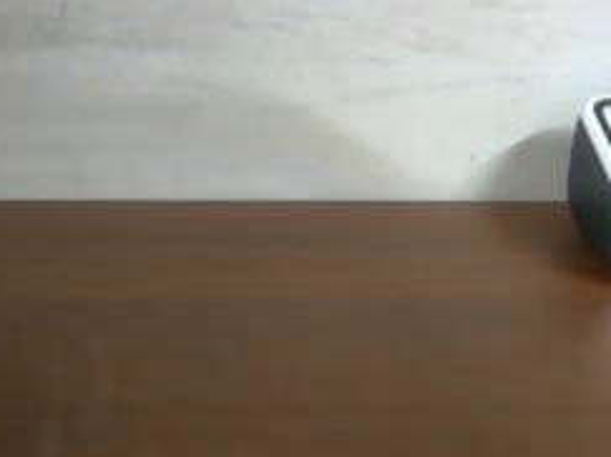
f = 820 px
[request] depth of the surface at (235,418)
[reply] 39.4 cm.
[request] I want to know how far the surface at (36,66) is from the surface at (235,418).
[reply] 32.8 cm.
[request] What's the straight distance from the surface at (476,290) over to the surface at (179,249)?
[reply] 20.0 cm.
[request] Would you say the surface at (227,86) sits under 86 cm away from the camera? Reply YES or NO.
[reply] YES.
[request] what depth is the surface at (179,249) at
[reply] 55.9 cm.
